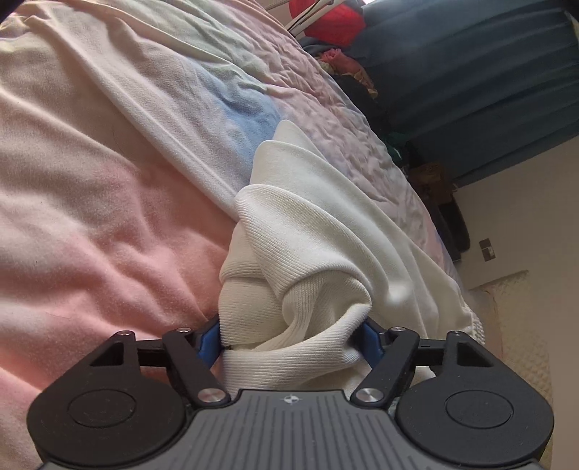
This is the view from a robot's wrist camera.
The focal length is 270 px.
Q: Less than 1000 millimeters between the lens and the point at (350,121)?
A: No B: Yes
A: B
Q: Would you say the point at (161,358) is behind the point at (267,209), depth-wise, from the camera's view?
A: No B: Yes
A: A
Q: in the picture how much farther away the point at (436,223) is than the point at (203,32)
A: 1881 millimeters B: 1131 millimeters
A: B
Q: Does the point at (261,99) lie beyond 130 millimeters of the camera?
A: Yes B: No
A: A
